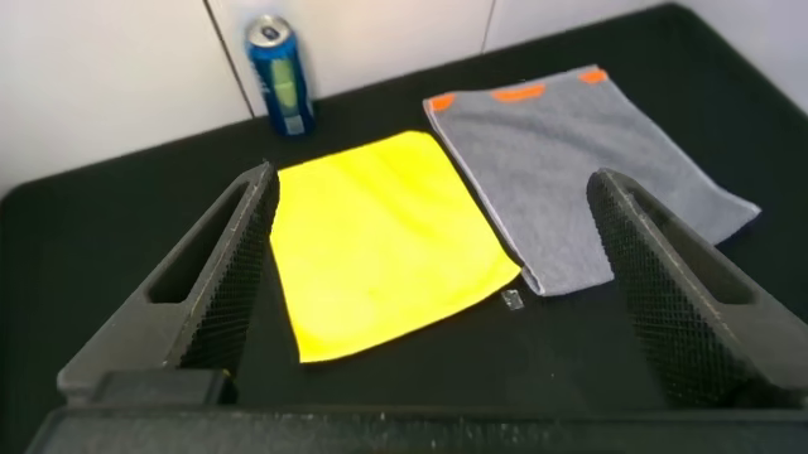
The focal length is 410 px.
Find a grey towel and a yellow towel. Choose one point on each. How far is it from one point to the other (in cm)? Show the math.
Grey towel: at (532, 133), depth ≈ 65.3 cm
Yellow towel: at (392, 257), depth ≈ 53.5 cm
Offset across the image ≈ 29.4 cm
Depth offset = 65.3 − 53.5 = 11.8 cm
Straight-line distance = √(offset across the image² + depth offset²) = √(29.4² + 11.8²) = 31.7 cm
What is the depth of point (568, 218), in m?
0.576
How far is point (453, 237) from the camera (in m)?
0.554
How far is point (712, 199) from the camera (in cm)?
59.6
